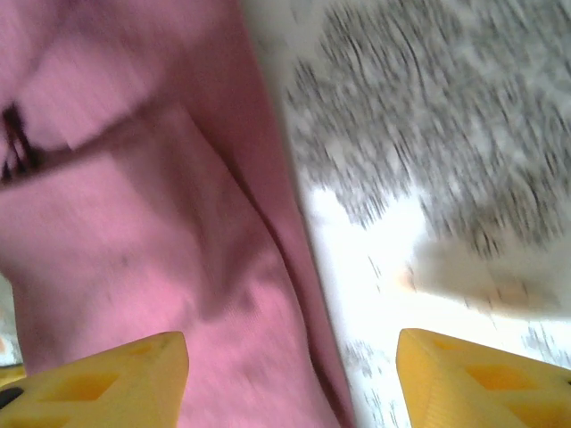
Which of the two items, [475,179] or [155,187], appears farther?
[155,187]

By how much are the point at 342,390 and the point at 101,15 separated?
0.484ft

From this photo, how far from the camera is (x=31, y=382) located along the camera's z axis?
6.6cm

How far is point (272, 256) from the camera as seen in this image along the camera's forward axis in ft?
0.36

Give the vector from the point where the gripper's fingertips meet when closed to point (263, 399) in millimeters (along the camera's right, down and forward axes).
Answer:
(-10, 31, 31)

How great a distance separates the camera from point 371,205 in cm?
10.0

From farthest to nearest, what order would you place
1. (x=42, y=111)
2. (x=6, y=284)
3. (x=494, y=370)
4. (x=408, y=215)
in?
(x=6, y=284), (x=42, y=111), (x=408, y=215), (x=494, y=370)

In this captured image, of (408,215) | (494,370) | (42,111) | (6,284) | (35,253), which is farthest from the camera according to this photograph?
(6,284)

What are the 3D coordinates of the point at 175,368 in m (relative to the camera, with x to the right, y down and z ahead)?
(-0.028, 0.038, 0.085)

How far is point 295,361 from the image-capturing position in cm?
11.8

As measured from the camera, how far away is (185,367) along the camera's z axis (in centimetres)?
9.3

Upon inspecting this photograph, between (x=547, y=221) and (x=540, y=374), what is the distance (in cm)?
3.6

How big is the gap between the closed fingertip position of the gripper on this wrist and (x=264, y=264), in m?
0.03

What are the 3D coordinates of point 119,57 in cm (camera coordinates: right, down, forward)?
(-5.1, -4.8, 10.5)

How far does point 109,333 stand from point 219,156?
97 millimetres

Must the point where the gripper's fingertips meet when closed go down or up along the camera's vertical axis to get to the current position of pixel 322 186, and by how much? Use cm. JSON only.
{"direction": "up", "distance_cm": 4.4}

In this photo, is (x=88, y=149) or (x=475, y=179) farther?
(x=88, y=149)

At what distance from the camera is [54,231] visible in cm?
14.1

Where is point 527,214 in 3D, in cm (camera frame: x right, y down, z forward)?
(5.8, 0.0, 8.4)

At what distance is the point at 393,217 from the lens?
0.10 m

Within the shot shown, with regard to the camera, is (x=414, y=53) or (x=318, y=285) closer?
(x=414, y=53)

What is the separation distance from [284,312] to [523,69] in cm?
9.1

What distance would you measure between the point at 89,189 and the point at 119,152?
0.075 ft

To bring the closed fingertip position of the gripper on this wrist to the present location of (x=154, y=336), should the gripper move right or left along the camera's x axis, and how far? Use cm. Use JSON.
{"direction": "left", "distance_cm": 3.5}

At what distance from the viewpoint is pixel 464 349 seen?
77 millimetres

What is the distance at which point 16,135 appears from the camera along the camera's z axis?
0.13 meters
